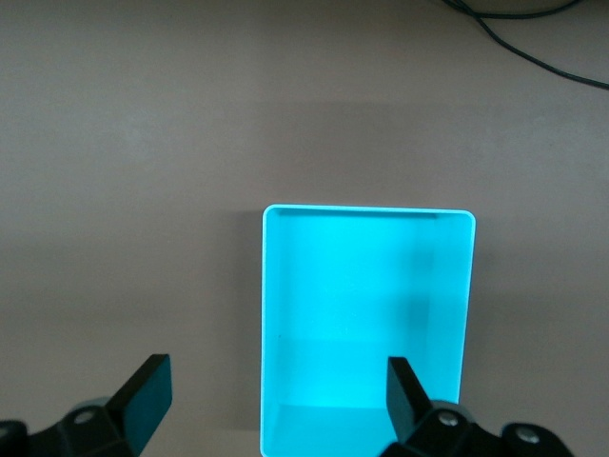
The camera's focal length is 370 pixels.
Q: How far into the scene is point [453, 322], counting from the camera? Reply in plain English.
A: The scene depth at point [453, 322] is 455mm.
Q: How far into the scene is point [175, 317], counting from the camera? Reply in plain English.
A: The scene depth at point [175, 317] is 539mm.
Q: How far into the scene is point [432, 206], counting from the camera? Reply in plain English.
A: The scene depth at point [432, 206] is 514mm.
